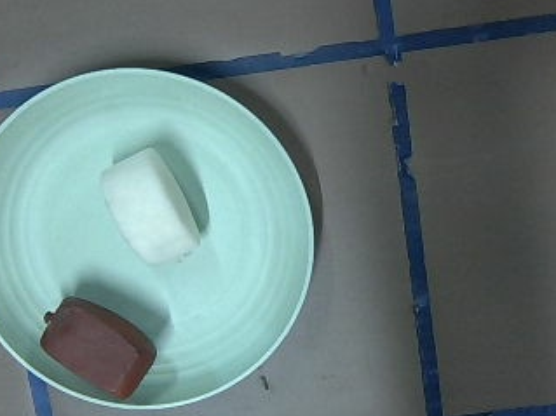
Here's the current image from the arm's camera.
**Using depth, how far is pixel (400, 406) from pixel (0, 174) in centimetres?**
They're about 27.8 cm apart.

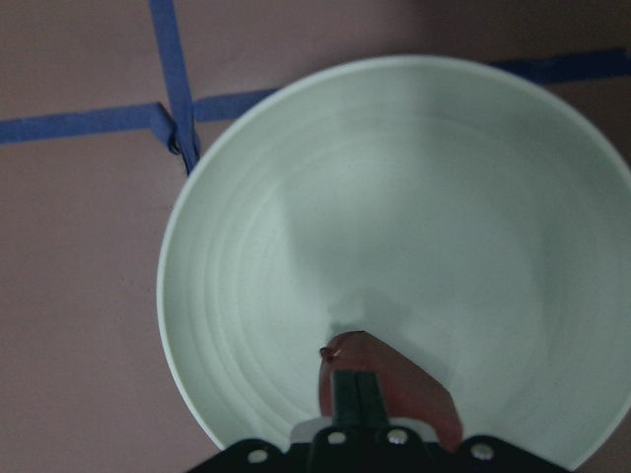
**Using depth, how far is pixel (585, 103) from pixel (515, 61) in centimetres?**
They're about 3.3 cm apart.

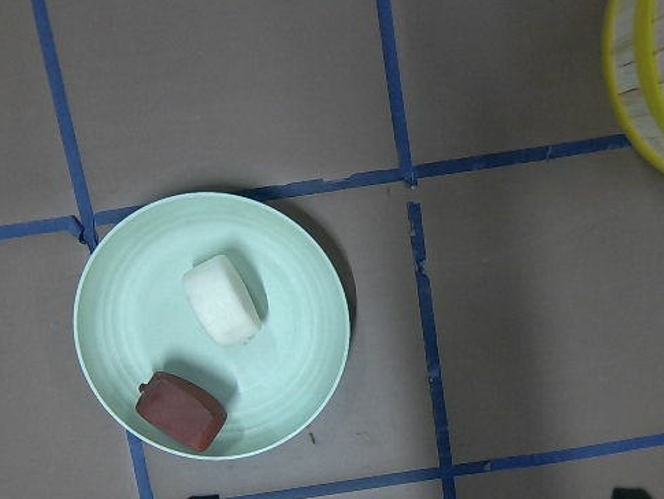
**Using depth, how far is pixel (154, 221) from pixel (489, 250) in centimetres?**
They're about 25.0 cm apart.

